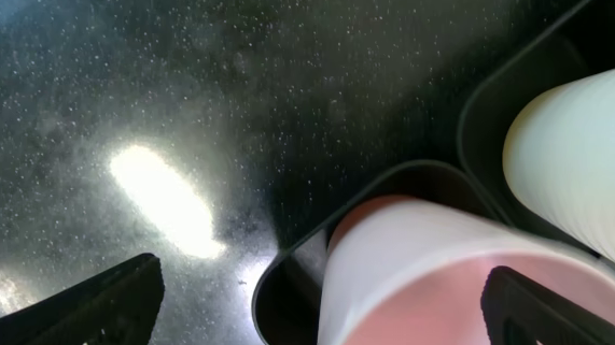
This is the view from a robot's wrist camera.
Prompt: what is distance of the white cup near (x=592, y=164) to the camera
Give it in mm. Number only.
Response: 105

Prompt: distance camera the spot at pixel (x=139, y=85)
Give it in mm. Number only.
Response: 153

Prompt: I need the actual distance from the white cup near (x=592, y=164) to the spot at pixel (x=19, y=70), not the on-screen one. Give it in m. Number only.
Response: 0.218

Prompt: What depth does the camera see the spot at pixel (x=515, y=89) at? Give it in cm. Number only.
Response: 16.0

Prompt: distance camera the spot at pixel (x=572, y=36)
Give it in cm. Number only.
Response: 15.7

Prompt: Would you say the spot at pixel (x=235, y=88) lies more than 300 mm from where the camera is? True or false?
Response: False.

